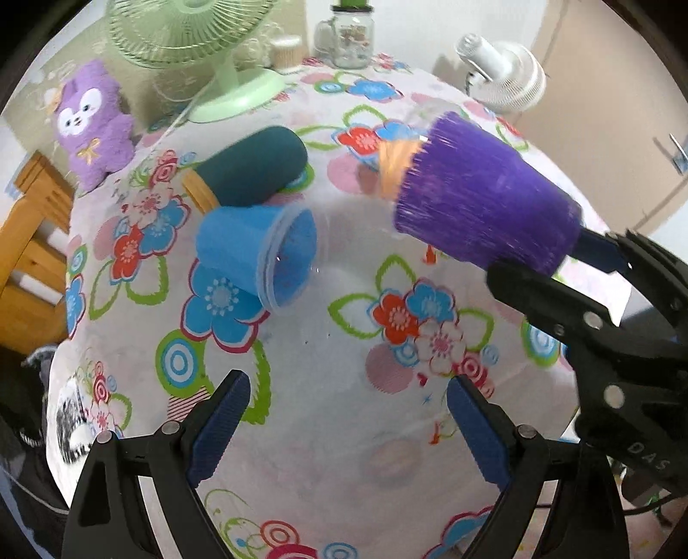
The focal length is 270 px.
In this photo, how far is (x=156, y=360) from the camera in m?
0.18

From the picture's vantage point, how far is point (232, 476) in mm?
155

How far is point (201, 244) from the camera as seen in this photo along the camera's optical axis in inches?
6.67

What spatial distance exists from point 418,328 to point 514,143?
34.9cm

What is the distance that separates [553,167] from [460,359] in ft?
1.21

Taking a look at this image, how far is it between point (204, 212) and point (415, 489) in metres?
0.27

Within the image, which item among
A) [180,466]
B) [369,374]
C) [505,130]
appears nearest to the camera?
[180,466]

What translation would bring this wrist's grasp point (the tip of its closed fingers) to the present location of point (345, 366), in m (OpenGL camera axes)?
(-0.001, -0.014, -0.057)

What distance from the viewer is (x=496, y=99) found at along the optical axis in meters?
0.51

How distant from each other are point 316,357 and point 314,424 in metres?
0.05

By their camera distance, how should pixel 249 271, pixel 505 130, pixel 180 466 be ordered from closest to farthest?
pixel 180 466
pixel 249 271
pixel 505 130

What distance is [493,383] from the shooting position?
18.2 centimetres

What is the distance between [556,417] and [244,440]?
272mm

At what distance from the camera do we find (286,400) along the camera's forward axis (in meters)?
0.18

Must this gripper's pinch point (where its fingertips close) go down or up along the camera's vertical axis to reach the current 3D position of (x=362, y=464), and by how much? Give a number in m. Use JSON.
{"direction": "down", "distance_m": 0.083}

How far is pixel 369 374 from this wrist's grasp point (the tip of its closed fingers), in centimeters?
6.1

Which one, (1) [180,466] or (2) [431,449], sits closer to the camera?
(1) [180,466]

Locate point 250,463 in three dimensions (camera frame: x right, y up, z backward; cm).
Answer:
(-7.1, -12.2, -16.0)

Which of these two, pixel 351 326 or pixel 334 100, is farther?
pixel 334 100

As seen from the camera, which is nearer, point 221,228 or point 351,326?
point 221,228

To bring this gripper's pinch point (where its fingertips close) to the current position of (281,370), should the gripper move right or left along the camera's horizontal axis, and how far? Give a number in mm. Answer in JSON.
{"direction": "left", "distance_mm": 48}

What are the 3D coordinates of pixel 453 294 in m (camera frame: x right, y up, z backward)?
(0.090, 0.004, -0.208)

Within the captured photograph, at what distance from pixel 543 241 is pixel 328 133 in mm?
284

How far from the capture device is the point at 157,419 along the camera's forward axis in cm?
16.6

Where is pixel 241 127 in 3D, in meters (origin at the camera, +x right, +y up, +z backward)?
(-0.144, 0.237, -0.286)

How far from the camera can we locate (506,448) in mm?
62

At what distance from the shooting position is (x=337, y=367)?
0.19 meters
